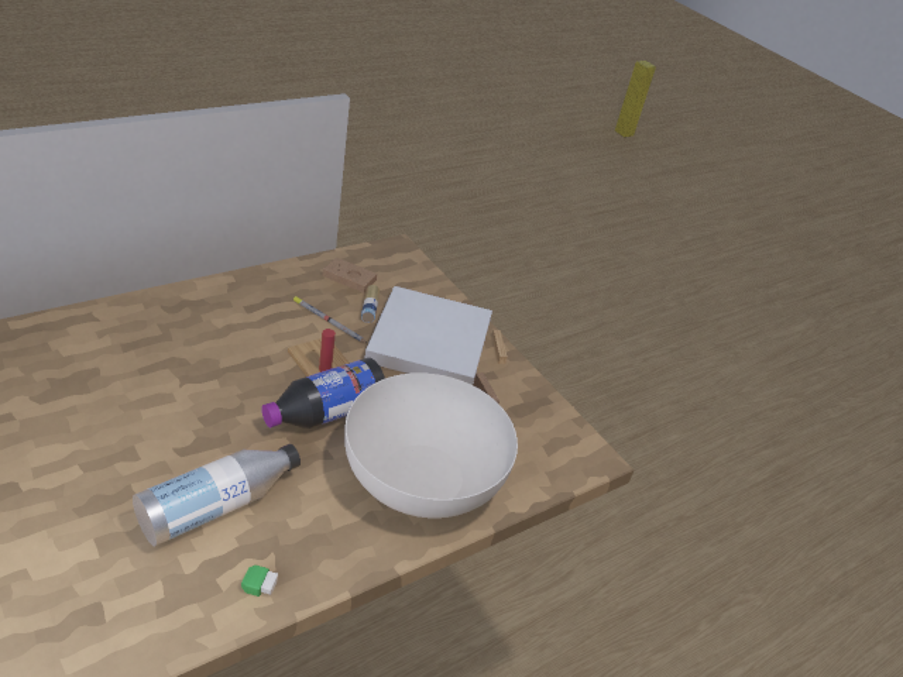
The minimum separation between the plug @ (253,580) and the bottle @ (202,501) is 0.072 m.
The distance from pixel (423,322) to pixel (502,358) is 0.130 m.
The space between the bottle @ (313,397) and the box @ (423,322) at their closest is 0.044 m.
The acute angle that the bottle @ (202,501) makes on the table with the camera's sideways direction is 39 degrees.
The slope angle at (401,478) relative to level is 0 degrees.
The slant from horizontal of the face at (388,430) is 37 degrees.
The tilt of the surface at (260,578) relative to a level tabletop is 5 degrees.
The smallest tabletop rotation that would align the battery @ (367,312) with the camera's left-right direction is 88 degrees.
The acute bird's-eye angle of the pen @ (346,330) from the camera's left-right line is 36 degrees.
